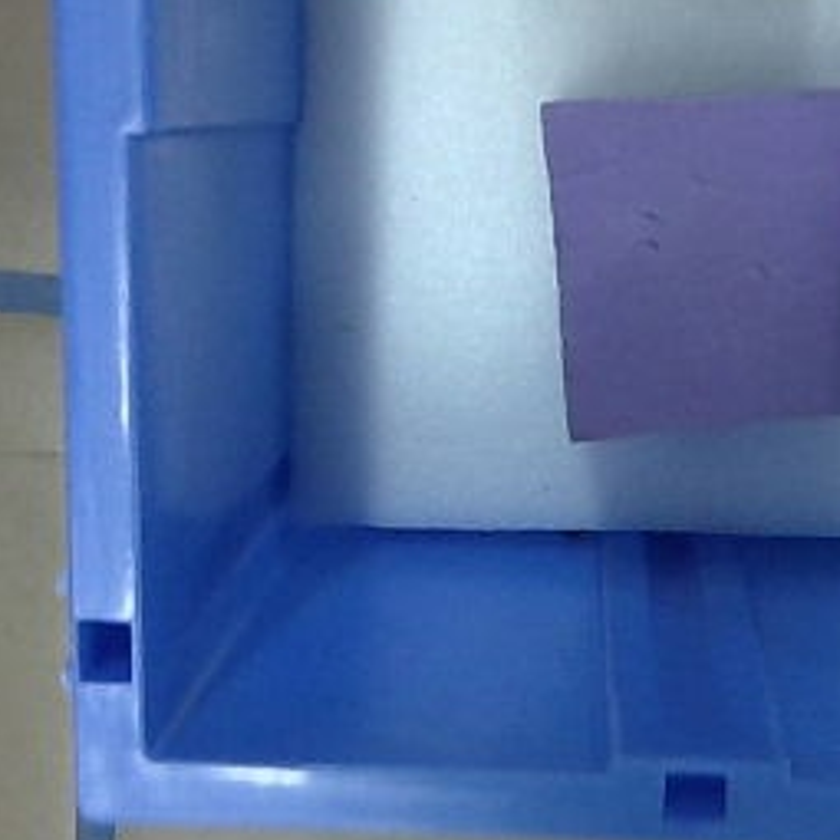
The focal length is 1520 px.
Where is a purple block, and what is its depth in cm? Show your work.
Location: (713, 215)
Edges: (702, 100), (729, 422)
Size in pixels = sqrt((729 - 702)^2 + (422 - 100)^2) = 323 px
True size ≈ 5.9 cm
Depth = focal length * true size / size in pixels = 1520 * 5.9 / 323 = 27.8 cm
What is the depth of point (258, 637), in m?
0.29
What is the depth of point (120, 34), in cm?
22.5
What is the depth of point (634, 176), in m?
0.28
